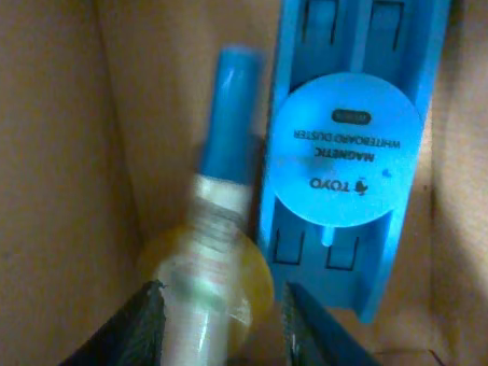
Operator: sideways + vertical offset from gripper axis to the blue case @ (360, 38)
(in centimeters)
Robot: Right 4 cm, up 6 cm
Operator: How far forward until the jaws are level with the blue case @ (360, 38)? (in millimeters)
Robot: 52 mm
